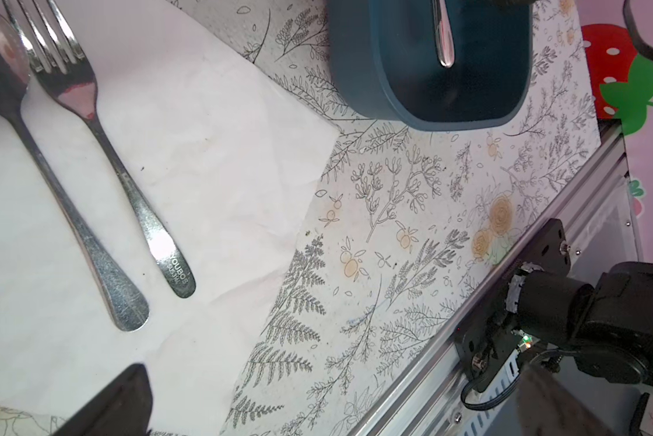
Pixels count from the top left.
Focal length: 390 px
Viewed from the camera, which direction does the fork at x=77, y=84 move if it trades places with the metal rail at x=429, y=376: left or right?
Answer:
right
Moving straight from the camera at a steady speed, which of the metal rail at x=429, y=376 or the fork at x=77, y=84 would be reached sooner?
Answer:
the fork
Which is nearer to bumping into the bottom border of the picture: the metal rail at x=429, y=376 or the fork at x=77, y=84?
Answer:
the metal rail
From the camera's view, which side of the shiny knife at x=438, y=11 should you push, left or right, to slide it away from the fork at x=77, y=84?
Answer:
left
Nudging the metal rail at x=429, y=376 sideways with fingers on its right side in the camera's view: toward the gripper or away from the gripper?
Answer:
toward the gripper
To close up the packing gap between the gripper and the shiny knife at x=438, y=11, which direction should the shiny knife at x=438, y=11 be pushed, as seen from the camera, left or right?
Answer:
left
